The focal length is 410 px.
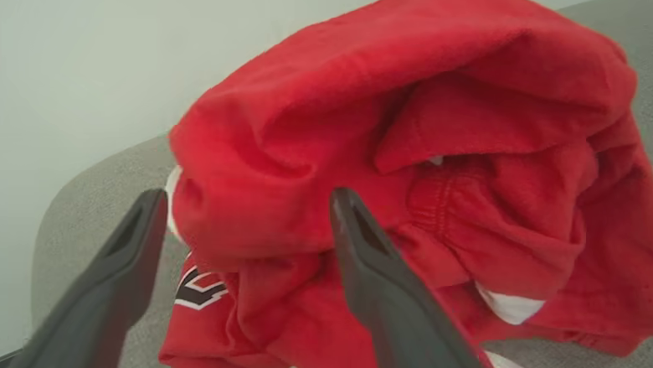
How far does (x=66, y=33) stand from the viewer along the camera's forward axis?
1.169 feet

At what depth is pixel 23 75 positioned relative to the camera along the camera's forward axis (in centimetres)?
35.6

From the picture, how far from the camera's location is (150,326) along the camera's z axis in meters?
0.207

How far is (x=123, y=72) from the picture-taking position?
404 millimetres

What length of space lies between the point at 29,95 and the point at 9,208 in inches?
5.60

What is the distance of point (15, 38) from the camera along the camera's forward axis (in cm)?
33.7

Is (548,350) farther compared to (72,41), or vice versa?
(72,41)

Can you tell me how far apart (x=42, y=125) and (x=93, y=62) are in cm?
8.8

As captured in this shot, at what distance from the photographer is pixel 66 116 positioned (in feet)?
1.311

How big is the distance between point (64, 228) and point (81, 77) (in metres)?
0.173

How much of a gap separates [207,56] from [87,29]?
123 mm

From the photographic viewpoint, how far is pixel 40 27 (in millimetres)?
343

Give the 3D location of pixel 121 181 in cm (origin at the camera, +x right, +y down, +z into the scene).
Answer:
(-16.0, -0.3, 30.5)

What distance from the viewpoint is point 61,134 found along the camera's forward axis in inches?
16.00

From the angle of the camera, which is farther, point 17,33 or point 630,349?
point 17,33

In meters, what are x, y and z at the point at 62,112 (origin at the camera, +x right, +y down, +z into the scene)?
(-0.274, -0.075, 0.394)

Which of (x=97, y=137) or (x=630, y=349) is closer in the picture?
(x=630, y=349)

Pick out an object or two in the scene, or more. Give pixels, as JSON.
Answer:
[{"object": "clothing", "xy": [440, 133]}]
